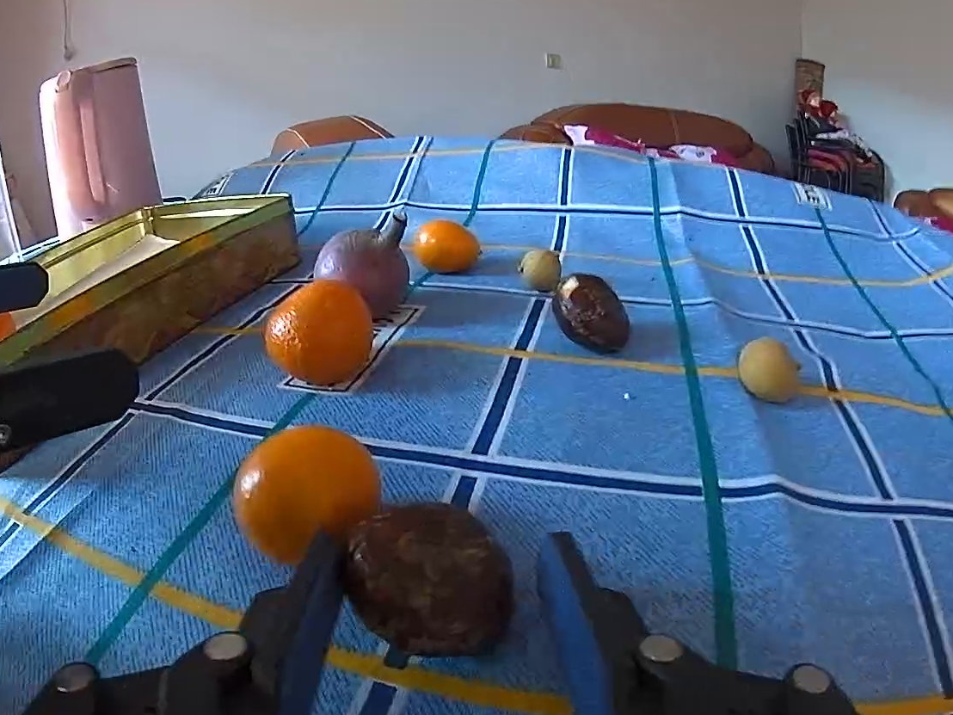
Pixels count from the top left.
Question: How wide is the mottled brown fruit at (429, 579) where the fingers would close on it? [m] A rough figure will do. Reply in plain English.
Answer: Probably around 0.03 m.

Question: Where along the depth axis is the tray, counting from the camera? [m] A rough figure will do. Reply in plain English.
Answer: It's roughly 0.25 m from the lens.

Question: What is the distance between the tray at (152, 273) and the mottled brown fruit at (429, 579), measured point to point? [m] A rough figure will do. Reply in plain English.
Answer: Best guess: 0.24 m.

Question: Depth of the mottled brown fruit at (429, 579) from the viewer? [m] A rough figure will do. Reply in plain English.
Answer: Roughly 0.10 m from the viewpoint.

